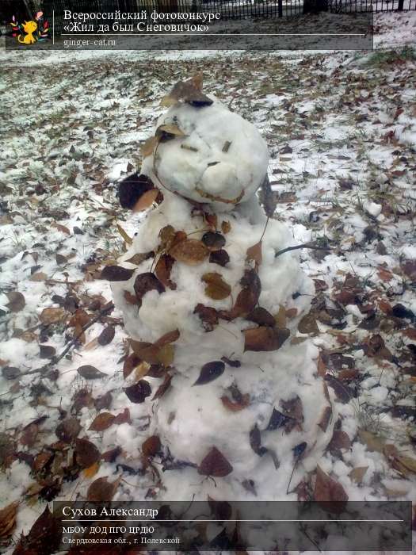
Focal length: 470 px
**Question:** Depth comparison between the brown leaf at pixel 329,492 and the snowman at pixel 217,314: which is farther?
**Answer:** the brown leaf

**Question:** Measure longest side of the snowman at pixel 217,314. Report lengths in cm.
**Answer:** roughly 50.4cm

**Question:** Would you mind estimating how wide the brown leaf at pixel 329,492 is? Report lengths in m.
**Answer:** roughly 0.040m

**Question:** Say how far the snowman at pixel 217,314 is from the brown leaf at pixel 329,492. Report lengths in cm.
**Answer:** roughly 30.8cm

